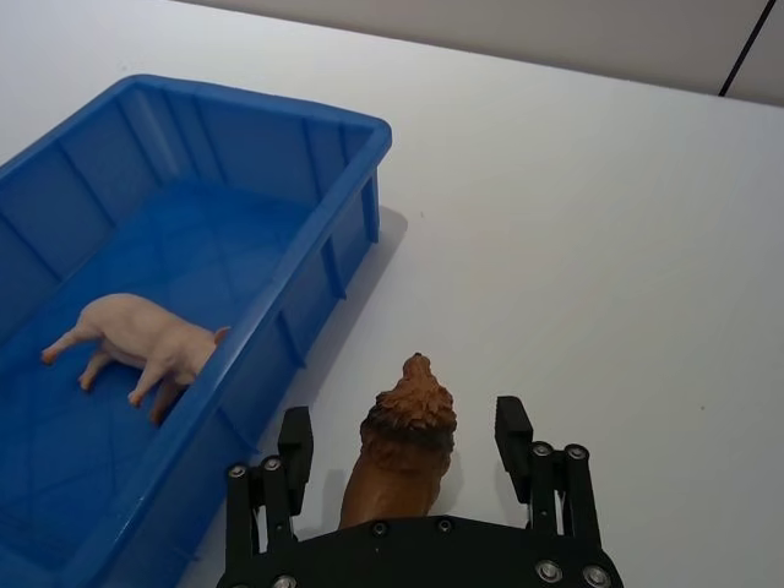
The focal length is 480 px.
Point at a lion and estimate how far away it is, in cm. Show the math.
Pixel: (403, 445)
Edges: (360, 436), (450, 457)
Size in the image = √((450 − 360)² + (457 − 436)²) = 92 px
True size ≈ 3.1 cm
Depth = focal length × true size / size in the image = 480 × 3.1 / 92 = 16.2 cm
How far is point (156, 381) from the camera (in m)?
0.223
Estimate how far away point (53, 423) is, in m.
0.233
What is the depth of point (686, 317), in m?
0.256
